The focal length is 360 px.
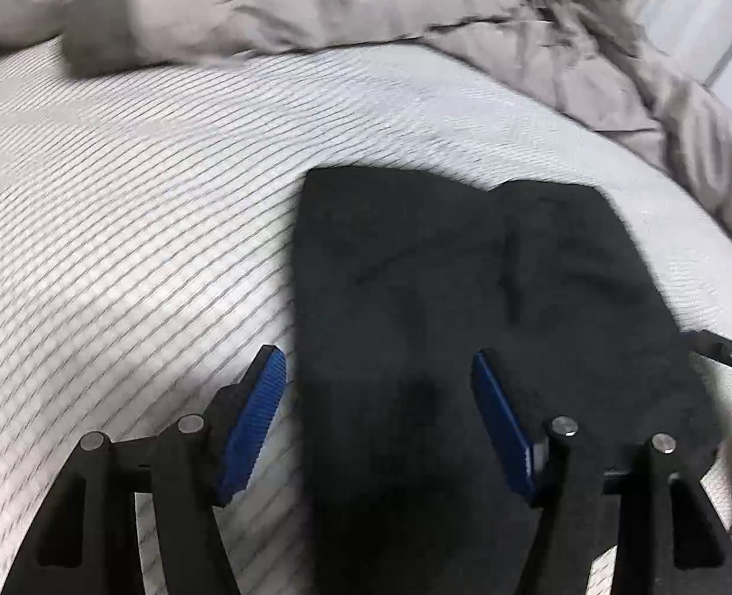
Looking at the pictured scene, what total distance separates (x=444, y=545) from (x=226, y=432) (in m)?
0.083

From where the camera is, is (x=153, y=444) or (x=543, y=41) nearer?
(x=153, y=444)

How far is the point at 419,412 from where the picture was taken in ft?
0.414

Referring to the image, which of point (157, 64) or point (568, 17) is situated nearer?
point (157, 64)

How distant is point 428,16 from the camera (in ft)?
1.247

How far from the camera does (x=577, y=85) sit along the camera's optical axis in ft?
1.355

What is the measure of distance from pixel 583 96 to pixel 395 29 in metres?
0.305

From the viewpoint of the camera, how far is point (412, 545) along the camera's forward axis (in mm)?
100

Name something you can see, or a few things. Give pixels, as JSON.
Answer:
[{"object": "black pants", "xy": [447, 314]}, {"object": "patterned mattress", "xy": [94, 255]}]

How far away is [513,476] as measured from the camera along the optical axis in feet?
0.233

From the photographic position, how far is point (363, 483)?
0.109 meters

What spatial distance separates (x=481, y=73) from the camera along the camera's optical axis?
42.6cm

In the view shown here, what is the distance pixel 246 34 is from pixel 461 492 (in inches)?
16.43

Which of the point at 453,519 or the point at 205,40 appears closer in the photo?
the point at 453,519

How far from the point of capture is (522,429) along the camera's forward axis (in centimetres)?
7.4

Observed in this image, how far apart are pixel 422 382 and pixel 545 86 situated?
0.506 metres

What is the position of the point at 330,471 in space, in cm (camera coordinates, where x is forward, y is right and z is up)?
(11.1, -1.2, -5.8)

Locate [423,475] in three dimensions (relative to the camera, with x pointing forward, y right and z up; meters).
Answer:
(0.114, 0.019, -0.062)
